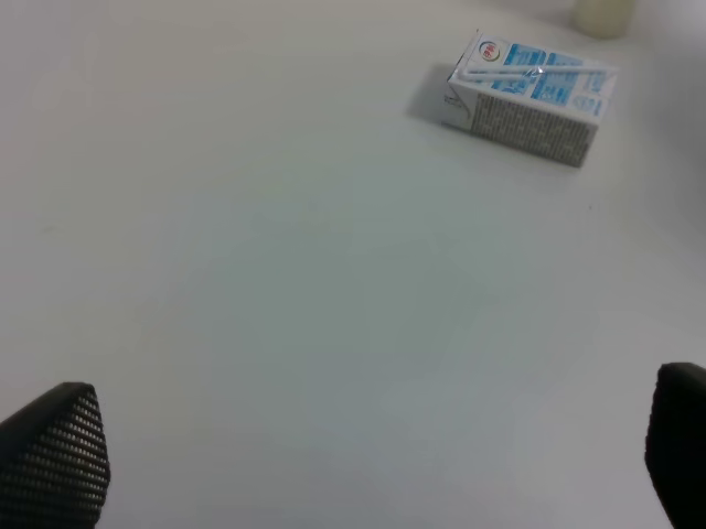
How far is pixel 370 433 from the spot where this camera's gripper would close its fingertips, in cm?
25.0

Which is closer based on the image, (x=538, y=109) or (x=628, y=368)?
(x=628, y=368)

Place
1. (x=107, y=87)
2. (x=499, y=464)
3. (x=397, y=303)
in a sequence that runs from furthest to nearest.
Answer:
1. (x=107, y=87)
2. (x=397, y=303)
3. (x=499, y=464)

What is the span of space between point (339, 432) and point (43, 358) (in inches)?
6.77

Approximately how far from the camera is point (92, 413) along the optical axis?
11.6cm

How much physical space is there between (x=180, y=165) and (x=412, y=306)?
19.0 centimetres

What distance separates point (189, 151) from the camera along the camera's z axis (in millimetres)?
472

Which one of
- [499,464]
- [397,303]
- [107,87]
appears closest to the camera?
[499,464]

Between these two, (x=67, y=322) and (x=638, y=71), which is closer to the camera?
(x=67, y=322)

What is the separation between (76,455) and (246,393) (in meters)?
0.268

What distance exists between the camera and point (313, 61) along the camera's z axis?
0.528 metres

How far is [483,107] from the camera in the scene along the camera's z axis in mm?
469

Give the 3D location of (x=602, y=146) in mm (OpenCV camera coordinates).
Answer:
(176, -86, 486)

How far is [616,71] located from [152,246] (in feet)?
1.092

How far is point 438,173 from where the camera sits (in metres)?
0.467

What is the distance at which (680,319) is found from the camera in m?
0.408

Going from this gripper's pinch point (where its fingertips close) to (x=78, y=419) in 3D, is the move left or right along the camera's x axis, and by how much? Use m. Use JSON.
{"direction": "left", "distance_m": 0.049}

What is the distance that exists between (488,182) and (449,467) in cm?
20.2

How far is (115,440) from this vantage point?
1.172ft

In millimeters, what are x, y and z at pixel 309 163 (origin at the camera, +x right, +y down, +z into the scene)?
(-33, -72, 469)

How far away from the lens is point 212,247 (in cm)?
42.7

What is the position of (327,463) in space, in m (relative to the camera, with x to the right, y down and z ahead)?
(-0.015, 0.103, 0.353)

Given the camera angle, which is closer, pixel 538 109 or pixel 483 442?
pixel 483 442

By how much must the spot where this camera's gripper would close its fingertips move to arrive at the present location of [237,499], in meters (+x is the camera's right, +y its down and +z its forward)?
(-0.064, 0.090, 0.222)

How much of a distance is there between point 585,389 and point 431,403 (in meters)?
0.087

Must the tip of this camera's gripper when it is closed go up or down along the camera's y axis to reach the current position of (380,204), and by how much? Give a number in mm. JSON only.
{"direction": "up", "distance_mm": 69}

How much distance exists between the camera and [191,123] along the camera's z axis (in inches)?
19.17
